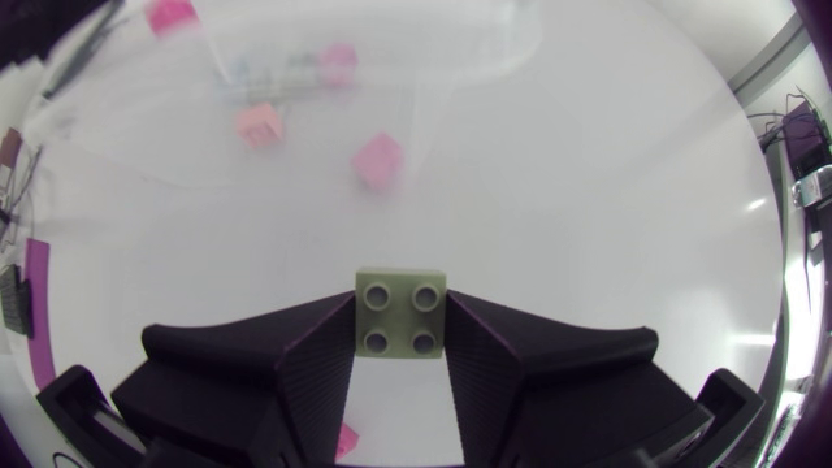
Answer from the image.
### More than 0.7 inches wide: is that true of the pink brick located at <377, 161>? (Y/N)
Y

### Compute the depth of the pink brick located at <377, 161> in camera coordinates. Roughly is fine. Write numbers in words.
seven inches

